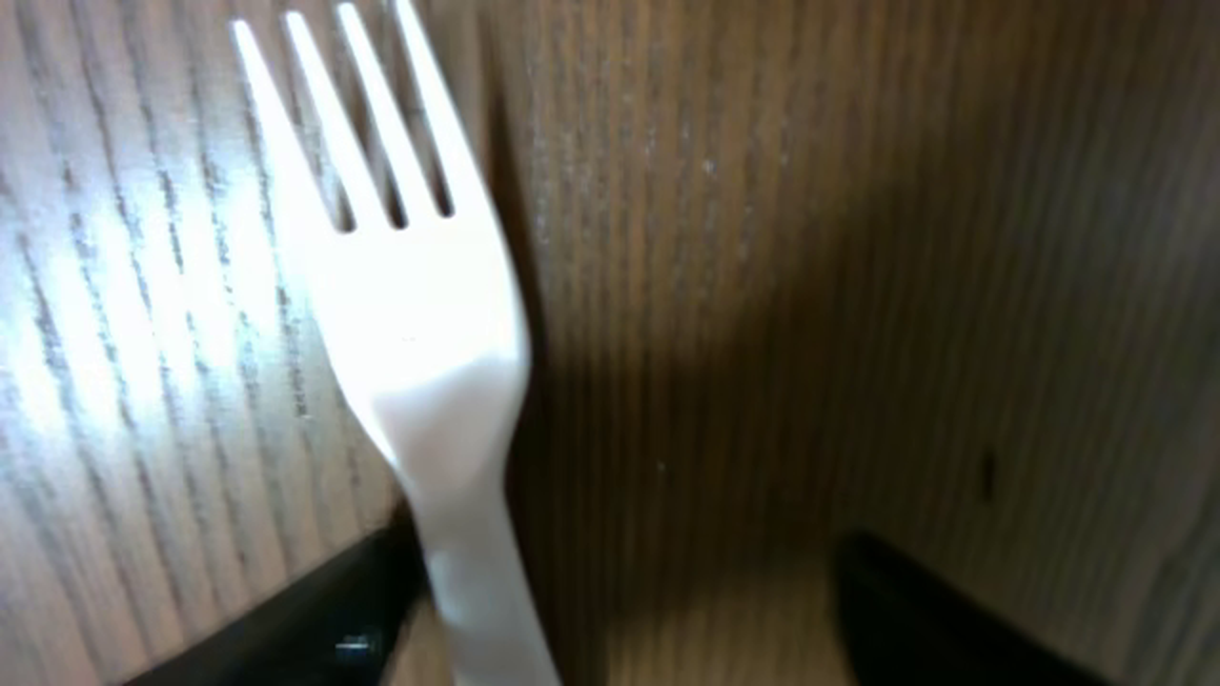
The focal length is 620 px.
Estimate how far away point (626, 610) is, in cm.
10.3
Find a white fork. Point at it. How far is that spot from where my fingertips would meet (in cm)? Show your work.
Where the fingertips would meet: pixel (608, 563), depth ~ 9.5 cm
White fork: pixel (412, 286), depth ~ 8.1 cm
Ahead = object depth - fingertip depth = 8.1 - 9.5 = -1.4 cm
Right of the fingertips ~ -2.5 cm
Down from the fingertips ~ -4.1 cm
Distance = sqrt(ahead**2 + right**2 + down**2) = sqrt((-1.4)**2 + (-2.5)**2 + (-4.1)**2) = 5.0 cm
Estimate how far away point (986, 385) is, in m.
0.095
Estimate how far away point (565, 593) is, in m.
0.101
